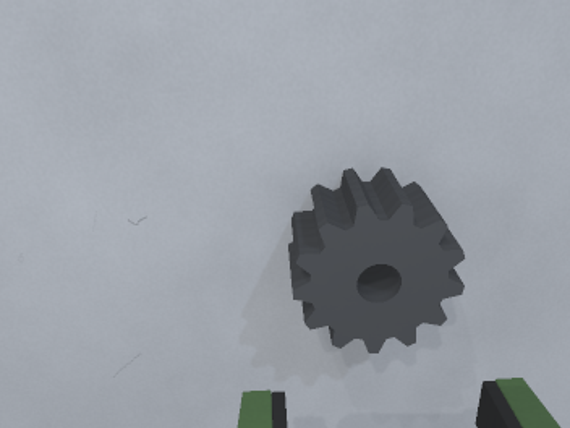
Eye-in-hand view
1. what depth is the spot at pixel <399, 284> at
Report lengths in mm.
109 millimetres
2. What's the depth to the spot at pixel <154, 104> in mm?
112 millimetres
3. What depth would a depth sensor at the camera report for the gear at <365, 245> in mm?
104 millimetres
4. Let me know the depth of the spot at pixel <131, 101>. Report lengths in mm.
112 millimetres
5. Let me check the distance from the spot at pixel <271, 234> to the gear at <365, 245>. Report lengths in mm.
27 millimetres
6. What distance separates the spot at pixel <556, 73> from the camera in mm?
113 millimetres
